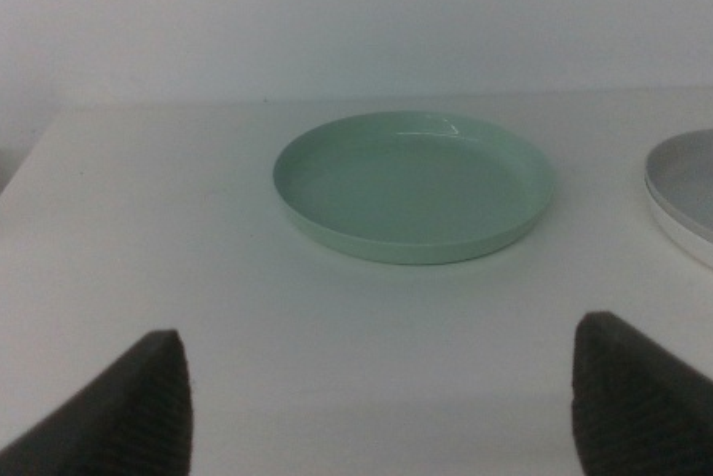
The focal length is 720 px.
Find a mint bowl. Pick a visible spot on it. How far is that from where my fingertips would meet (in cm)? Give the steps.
Where the fingertips would meet: at (395, 365), depth ≈ 11.9 cm
Mint bowl: at (412, 187), depth ≈ 48.8 cm
Ahead = object depth - fingertip depth = 48.8 - 11.9 = 36.9 cm
Right of the fingertips ≈ 2.3 cm
Down from the fingertips ≈ -3.2 cm
Total distance = √(ahead² + right² + down²) = √(36.9² + 2.3² + (-3.2)²) = 37.1 cm
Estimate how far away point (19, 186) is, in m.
0.501
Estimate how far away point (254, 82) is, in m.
0.622
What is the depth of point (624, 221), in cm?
45.1
